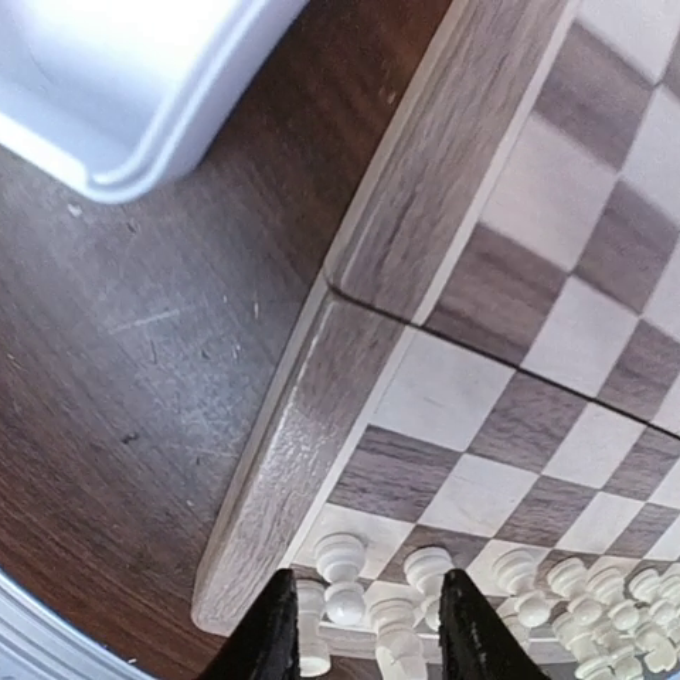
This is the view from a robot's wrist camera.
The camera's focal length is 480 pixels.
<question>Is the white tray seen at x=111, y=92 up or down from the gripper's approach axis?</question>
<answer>It's up in the gripper's frame.</answer>
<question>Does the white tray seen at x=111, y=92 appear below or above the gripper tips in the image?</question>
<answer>The white tray seen at x=111, y=92 appears above the gripper tips in the image.</answer>
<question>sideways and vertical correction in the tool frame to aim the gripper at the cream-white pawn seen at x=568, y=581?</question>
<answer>Go 7.8 centimeters right and 6.3 centimeters down.</answer>
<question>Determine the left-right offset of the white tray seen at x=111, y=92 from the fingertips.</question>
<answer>Best guess: 6.7 centimeters left.</answer>
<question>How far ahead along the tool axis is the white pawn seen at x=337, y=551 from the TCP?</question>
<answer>Approx. 4.1 centimeters.</answer>
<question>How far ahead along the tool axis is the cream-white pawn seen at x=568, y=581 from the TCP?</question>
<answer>Roughly 4.5 centimeters.</answer>
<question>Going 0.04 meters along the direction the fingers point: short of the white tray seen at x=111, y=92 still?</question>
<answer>Yep.</answer>
